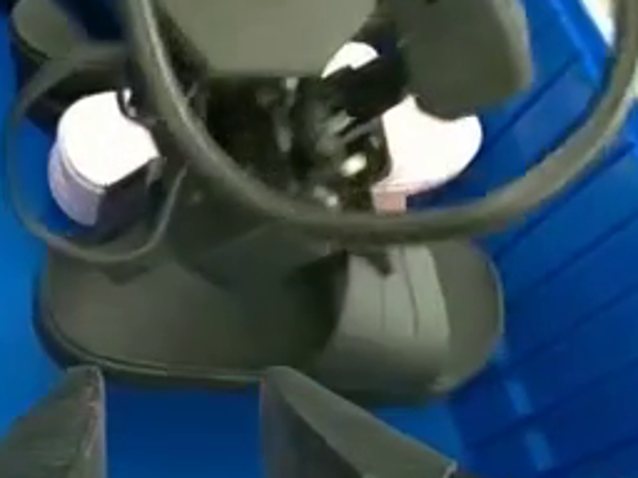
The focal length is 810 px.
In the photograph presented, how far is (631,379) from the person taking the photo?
44.7cm

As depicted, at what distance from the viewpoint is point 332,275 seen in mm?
348

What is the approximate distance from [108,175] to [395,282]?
0.590 ft

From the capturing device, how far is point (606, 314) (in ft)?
1.516

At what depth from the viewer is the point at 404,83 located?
0.970 feet

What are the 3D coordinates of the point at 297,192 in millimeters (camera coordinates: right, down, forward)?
(-8, -14, 260)

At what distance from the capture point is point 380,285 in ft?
1.182

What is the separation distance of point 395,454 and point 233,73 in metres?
0.154

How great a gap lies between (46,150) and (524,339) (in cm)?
31.7

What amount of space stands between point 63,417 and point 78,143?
397mm

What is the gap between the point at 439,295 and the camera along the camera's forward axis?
39.1cm

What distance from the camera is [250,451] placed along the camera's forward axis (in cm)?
47.0

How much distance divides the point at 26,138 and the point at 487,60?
0.337 meters

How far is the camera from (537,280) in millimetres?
501

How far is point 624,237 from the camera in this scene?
45.5 cm

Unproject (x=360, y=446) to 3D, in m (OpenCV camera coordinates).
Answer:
(0.004, 0.021, 0.084)

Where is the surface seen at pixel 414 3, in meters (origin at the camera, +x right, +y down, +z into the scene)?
(0.030, -0.080, 0.293)
